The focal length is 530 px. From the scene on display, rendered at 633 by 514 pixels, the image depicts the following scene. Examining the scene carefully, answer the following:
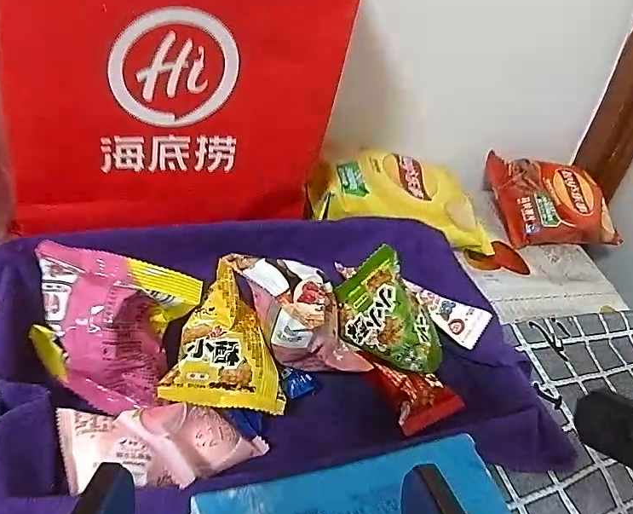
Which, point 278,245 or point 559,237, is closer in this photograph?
point 278,245

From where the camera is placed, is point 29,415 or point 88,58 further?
point 88,58

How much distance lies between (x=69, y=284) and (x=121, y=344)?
4.5cm

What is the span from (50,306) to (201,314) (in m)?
0.085

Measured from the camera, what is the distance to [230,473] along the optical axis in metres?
0.267

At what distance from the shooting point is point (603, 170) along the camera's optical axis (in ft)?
2.172

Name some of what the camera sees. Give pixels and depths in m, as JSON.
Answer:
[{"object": "red bag", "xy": [184, 61], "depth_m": 0.315}, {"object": "purple towel", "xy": [497, 419], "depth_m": 0.306}]

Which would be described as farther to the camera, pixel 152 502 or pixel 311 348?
pixel 311 348

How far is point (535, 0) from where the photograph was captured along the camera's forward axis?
49.6cm

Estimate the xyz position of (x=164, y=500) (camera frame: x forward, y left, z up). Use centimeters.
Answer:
(22.1, 7.1, -11.4)

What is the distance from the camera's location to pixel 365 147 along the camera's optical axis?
1.790 ft

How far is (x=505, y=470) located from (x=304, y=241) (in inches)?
9.00

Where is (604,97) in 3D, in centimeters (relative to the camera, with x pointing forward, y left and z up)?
(62.4, -39.7, 23.2)

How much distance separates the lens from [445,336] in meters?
0.369

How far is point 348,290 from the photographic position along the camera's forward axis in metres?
0.337

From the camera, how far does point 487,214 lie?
591 mm

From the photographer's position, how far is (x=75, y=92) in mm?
301

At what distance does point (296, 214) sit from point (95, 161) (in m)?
0.164
